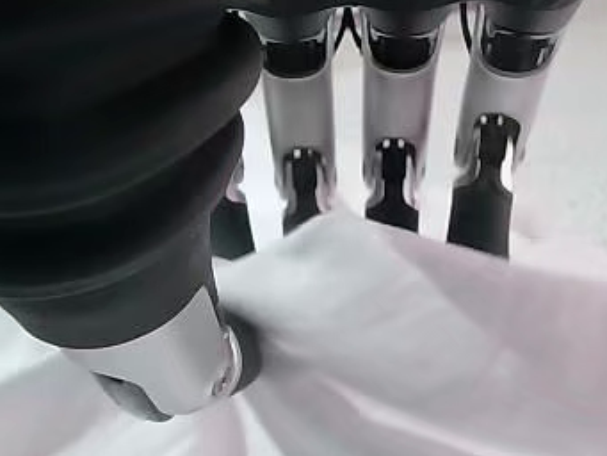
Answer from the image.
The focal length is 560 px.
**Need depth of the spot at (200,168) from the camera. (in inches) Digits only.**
3.0

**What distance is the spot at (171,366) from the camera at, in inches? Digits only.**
3.8

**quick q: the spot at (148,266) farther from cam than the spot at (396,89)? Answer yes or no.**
no

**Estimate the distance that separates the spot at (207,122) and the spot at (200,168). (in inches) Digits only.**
0.4

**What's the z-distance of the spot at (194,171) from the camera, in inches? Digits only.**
3.0

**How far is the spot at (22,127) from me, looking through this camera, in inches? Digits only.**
2.2

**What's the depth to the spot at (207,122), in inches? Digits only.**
2.7

